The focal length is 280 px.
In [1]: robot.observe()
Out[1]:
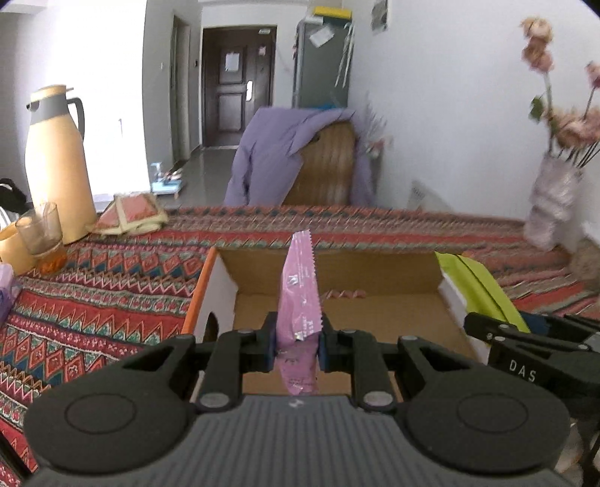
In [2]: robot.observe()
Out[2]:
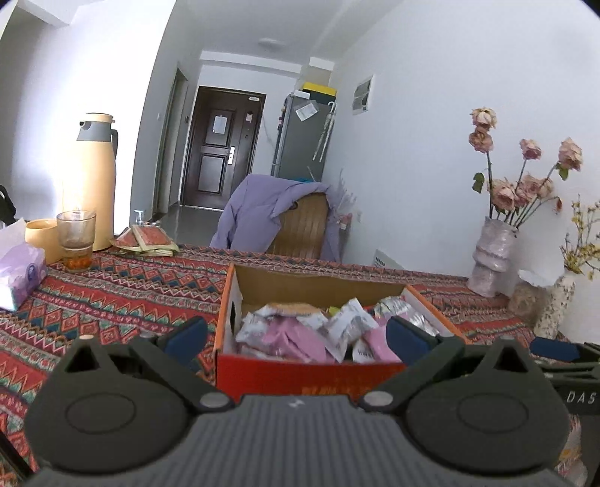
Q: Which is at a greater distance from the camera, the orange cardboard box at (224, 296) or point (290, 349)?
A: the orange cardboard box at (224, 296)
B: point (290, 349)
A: A
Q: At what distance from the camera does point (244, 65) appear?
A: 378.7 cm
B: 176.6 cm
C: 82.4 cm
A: A
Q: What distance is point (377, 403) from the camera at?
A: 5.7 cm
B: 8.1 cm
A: A
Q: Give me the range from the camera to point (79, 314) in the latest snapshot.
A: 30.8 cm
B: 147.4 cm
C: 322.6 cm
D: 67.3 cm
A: A
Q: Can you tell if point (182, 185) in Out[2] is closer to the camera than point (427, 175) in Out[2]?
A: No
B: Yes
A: A
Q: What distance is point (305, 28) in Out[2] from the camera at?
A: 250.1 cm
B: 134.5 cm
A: A
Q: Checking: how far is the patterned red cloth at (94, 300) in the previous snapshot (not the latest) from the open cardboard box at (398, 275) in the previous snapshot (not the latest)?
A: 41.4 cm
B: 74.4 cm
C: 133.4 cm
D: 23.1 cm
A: A
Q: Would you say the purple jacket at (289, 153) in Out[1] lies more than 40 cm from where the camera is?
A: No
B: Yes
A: B
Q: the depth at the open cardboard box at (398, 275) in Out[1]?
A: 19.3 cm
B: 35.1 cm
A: B
